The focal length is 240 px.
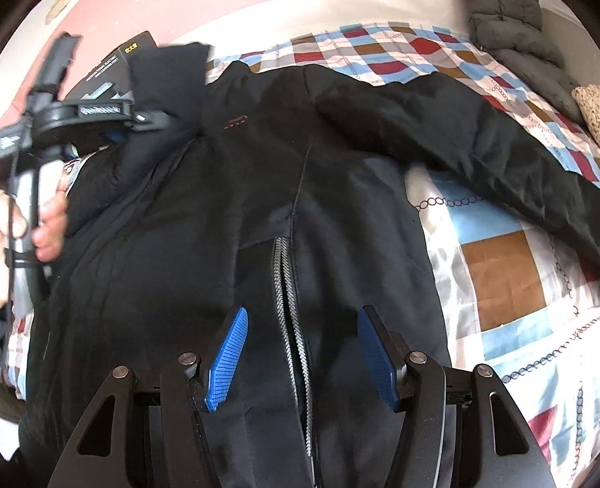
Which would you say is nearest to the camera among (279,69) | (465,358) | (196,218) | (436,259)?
(465,358)

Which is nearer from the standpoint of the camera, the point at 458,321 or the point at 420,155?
the point at 458,321

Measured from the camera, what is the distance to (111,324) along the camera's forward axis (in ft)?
0.43

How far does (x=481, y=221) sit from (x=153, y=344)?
264 mm

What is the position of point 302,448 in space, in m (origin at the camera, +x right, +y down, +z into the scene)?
(0.001, 0.107, 0.093)

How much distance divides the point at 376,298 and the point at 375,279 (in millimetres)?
11

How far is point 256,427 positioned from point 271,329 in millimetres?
57

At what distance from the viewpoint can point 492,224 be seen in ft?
0.52

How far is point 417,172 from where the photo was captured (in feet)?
0.64

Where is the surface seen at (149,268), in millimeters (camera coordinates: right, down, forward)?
(-113, 17, 155)

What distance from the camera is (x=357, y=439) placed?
9.1 centimetres

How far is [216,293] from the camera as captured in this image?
137mm

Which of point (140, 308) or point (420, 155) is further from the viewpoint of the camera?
point (420, 155)

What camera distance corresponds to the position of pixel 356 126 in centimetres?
19.0

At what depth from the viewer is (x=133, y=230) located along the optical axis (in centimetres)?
19.5

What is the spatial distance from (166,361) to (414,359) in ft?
0.44

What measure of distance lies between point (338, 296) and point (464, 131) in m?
0.19

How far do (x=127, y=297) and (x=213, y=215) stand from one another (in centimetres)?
9.4

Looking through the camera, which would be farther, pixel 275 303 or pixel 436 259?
pixel 436 259

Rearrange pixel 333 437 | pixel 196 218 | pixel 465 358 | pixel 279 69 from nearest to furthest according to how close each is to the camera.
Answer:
pixel 333 437 < pixel 465 358 < pixel 196 218 < pixel 279 69

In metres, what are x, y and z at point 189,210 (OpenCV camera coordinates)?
(-0.095, -0.030, 0.192)

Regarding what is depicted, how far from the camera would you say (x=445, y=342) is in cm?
11.0

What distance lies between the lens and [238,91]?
31.2 centimetres
